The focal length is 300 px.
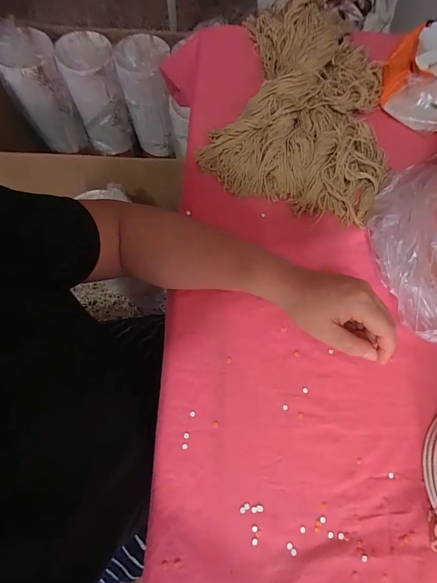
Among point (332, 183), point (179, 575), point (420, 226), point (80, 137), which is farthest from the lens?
point (80, 137)

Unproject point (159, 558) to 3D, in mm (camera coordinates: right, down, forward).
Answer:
(-54, 249, 272)

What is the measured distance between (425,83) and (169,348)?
0.516m

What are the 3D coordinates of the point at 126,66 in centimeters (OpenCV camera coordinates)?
(-26.0, -64.4, 92.1)

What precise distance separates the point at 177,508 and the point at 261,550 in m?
0.089

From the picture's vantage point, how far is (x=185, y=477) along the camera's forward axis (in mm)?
296

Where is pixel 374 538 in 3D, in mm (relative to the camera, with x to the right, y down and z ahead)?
(152, 241, 277)

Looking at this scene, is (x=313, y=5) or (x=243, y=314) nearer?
(x=243, y=314)

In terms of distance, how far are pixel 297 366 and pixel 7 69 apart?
1144 millimetres

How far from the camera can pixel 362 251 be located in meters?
0.376

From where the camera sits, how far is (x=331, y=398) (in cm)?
32.3

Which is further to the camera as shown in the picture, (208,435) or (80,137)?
(80,137)

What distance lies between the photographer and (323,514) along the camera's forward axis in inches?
11.21

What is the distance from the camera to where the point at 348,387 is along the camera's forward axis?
328mm

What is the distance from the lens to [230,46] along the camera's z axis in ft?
1.665

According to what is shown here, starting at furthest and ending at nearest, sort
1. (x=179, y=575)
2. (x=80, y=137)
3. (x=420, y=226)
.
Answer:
(x=80, y=137) → (x=420, y=226) → (x=179, y=575)

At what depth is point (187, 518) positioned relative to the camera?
285 millimetres

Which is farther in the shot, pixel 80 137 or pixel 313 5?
pixel 80 137

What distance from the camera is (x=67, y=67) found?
0.930 metres

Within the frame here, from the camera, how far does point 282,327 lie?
0.352 metres

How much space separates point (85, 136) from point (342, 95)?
3.312 feet

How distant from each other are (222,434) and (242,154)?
0.342m

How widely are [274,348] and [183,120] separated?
30.69 inches
